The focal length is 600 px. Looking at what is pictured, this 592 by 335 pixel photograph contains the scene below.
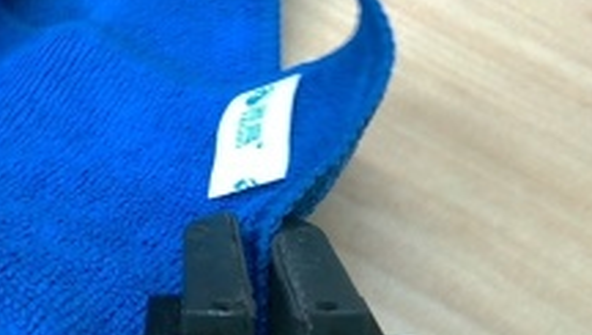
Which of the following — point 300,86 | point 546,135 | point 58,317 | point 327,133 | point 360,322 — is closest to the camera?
point 360,322

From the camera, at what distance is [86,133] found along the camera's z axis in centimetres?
15.7

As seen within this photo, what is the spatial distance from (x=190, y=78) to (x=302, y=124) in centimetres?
5.4

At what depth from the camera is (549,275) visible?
5.72 inches

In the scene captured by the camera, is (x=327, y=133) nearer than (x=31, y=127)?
Yes

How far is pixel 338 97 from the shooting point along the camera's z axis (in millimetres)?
125

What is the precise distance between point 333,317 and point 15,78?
12.9cm

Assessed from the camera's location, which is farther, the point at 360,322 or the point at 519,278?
the point at 519,278

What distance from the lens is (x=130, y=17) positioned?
0.179 m

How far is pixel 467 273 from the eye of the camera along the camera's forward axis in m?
0.145

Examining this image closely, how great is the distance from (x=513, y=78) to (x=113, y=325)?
13.0cm

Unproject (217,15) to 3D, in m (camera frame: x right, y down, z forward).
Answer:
(-0.024, -0.045, 0.181)

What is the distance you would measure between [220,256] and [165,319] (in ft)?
0.042

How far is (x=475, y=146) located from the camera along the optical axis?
16.5cm

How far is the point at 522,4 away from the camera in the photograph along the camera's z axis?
0.639 ft

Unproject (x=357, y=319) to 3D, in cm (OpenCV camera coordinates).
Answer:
(0.7, 1.9, 7.5)

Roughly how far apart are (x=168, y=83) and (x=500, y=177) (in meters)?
0.091

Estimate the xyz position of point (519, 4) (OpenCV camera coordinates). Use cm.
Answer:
(6.5, -4.8, 19.5)

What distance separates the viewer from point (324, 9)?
0.192 m

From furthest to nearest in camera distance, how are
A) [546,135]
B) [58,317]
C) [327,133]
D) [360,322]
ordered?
[546,135] → [327,133] → [58,317] → [360,322]

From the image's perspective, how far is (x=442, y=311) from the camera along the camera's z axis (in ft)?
0.457

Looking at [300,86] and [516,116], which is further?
[516,116]
